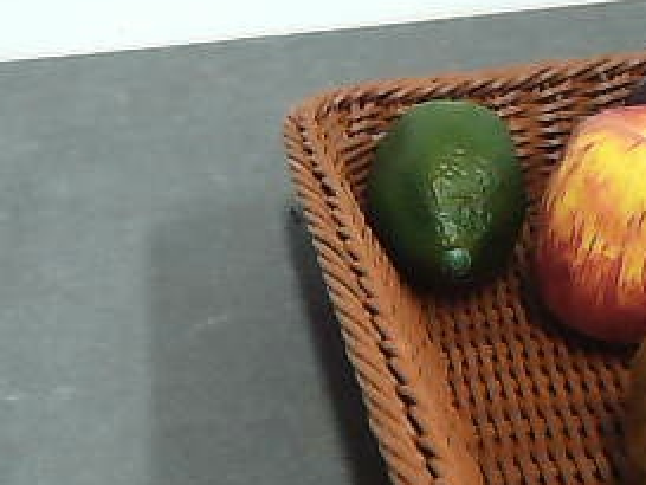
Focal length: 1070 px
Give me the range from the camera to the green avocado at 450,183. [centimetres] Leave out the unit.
37.2

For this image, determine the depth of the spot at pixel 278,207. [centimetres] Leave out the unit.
49.2

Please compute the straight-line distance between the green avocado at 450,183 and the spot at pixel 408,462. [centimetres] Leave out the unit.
15.9

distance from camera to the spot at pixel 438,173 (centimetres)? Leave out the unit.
37.4

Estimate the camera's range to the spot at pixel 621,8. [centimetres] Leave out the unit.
74.9

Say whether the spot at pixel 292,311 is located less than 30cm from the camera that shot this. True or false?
false

